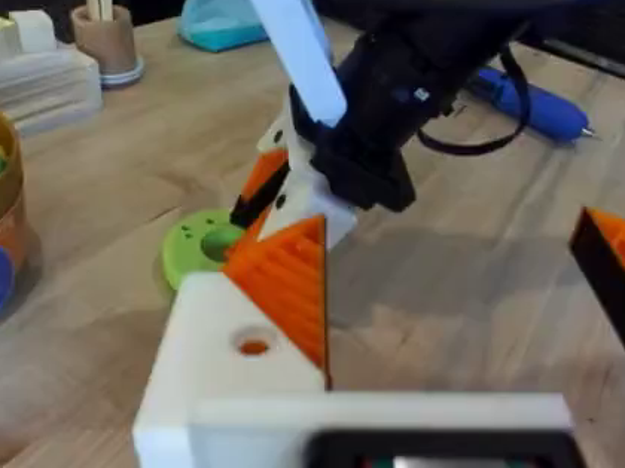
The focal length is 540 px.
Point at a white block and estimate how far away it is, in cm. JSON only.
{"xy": [34, 23], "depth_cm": 49.7}
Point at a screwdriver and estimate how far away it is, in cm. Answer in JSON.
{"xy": [557, 118], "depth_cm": 62.5}
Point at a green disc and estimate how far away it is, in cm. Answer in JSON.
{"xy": [197, 242], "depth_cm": 38.3}
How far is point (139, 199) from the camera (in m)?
0.44
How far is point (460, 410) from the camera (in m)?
0.08
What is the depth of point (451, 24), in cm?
24.2
